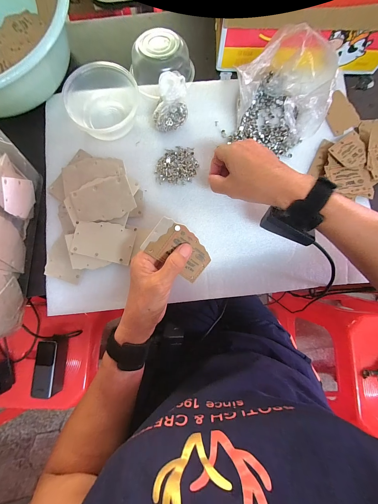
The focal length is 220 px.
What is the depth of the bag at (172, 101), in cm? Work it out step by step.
Edge pixels: (169, 71), (169, 131)
Real size ≈ 9.6 cm
Size in the image = 131 − 71 = 60 px
Distance from the camera = focal length × real size ÷ size in the image = 220 × 9.6 ÷ 60 = 35.2 cm
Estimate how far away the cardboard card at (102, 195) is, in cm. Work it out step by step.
Edge pixels: (73, 209), (132, 191)
Real size ≈ 9.1 cm
Size in the image = √((132 − 73)² + (209 − 191)²) = 62 px
Distance from the camera = focal length × real size ÷ size in the image = 220 × 9.1 ÷ 62 = 32.3 cm
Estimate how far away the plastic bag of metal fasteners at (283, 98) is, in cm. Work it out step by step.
Edge pixels: (287, 26), (287, 157)
Real size ≈ 19.3 cm
Size in the image = 157 − 26 = 131 px
Distance from the camera = focal length × real size ÷ size in the image = 220 × 19.3 ÷ 131 = 32.4 cm
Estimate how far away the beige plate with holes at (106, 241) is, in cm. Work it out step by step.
Edge pixels: (72, 235), (132, 249)
Real size ≈ 9.3 cm
Size in the image = √((132 − 72)² + (249 − 235)²) = 62 px
Distance from the camera = focal length × real size ÷ size in the image = 220 × 9.3 ÷ 62 = 33.0 cm
